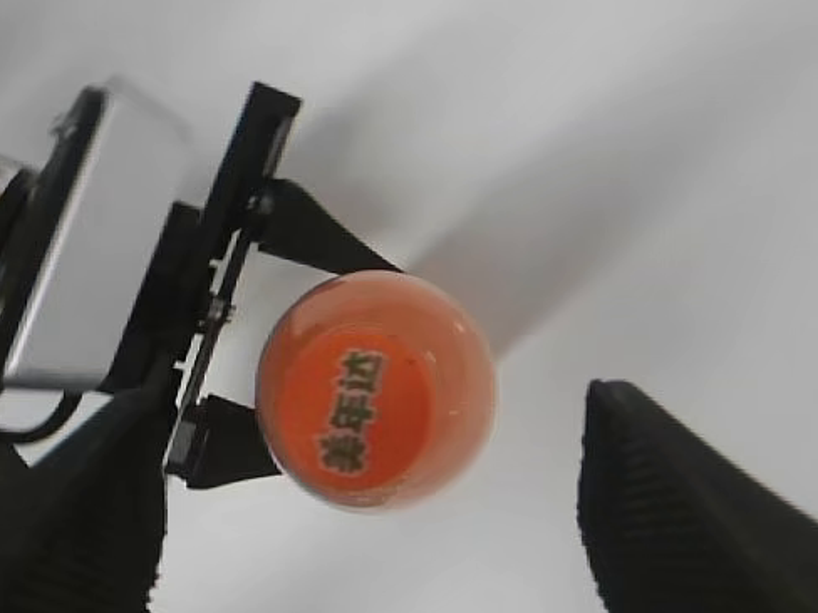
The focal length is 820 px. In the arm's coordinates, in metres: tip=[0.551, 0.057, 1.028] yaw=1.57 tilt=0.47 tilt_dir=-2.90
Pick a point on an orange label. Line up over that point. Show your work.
Orange label: at (357, 401)
Going straight down, the gripper lands at: (394, 421)
Error right in the image ≈ -0.007 m
Error up in the image ≈ 0.003 m
Image right, in the arm's axes = (cos(yaw), sin(yaw)) = (cos(1.57), sin(1.57)) = (0.001, 1.000)
Image up, in the arm's axes = (-sin(yaw), cos(yaw)) = (-1.000, 0.001)
Move = error right × image right + error up × image up = -0.007 × (0.001, 1.000) + 0.003 × (-1.000, 0.001) = (-0.003, -0.007) m
Goal = tip + move = (0.551, 0.057) + (-0.003, -0.007) = (0.548, 0.050) m
Distance to move = √((-0.003)² + (-0.007)²) = 0.008 m
Lined up already (within 0.02 m)? 0.008 < 0.02, so yes
